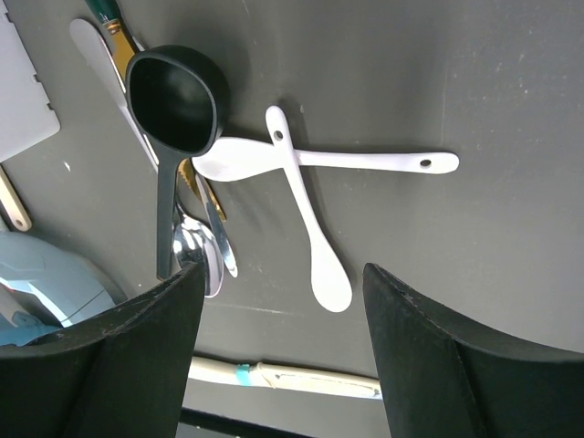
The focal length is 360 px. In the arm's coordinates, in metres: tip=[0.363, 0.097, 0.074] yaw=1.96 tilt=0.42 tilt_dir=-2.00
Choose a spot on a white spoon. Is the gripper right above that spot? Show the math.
White spoon: at (331, 286)
Spot straight below the gripper: (312, 209)
Error right in the image ≈ 0.013 m
Error up in the image ≈ -0.052 m
Image right, in the arm's axes = (cos(yaw), sin(yaw)) = (cos(1.96), sin(1.96)) = (-0.379, 0.925)
Image up, in the arm's axes = (-sin(yaw), cos(yaw)) = (-0.925, -0.379)
Move = error right × image right + error up × image up = 0.013 × (-0.379, 0.925) + (-0.052) × (-0.925, -0.379) = (0.043, 0.032) m
New position = tip + move = (0.363, 0.097) + (0.043, 0.032) = (0.406, 0.129) m
Length of the move = √(0.043² + 0.032²) = 0.054 m
Lined up (within 0.02 m)? 0.054 ≥ 0.02, so no
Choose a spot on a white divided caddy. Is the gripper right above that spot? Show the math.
White divided caddy: at (29, 120)
Spot straight below the gripper: (312, 209)
Error right in the image ≈ -0.164 m
Error up in the image ≈ 0.036 m
Image right, in the arm's axes = (cos(yaw), sin(yaw)) = (cos(1.96), sin(1.96)) = (-0.379, 0.925)
Image up, in the arm's axes = (-sin(yaw), cos(yaw)) = (-0.925, -0.379)
Move = error right × image right + error up × image up = -0.164 × (-0.379, 0.925) + 0.036 × (-0.925, -0.379) = (0.029, -0.165) m
New position = tip + move = (0.363, 0.097) + (0.029, -0.165) = (0.392, -0.068) m
Length of the move = √(0.029² + (-0.165)²) = 0.168 m
Lined up (within 0.02 m)? 0.168 ≥ 0.02, so no
